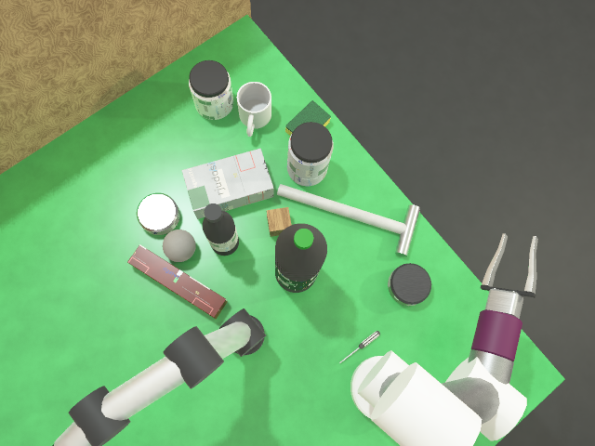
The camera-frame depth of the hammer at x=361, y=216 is 1141 mm.
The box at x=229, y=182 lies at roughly 1108 mm from the camera.
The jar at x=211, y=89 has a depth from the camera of 1101 mm.
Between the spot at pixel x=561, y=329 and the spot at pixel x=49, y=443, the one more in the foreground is the spot at pixel x=49, y=443.
